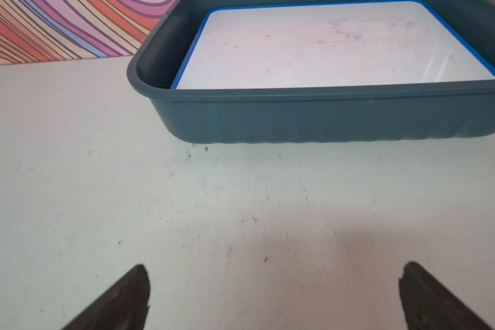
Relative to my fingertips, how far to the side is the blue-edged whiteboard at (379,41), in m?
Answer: Right 0.113 m
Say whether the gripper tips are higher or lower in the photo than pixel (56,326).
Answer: Higher
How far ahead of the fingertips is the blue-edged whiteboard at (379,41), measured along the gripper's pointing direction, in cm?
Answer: 24.6 cm
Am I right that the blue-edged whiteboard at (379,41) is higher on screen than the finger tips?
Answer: Yes
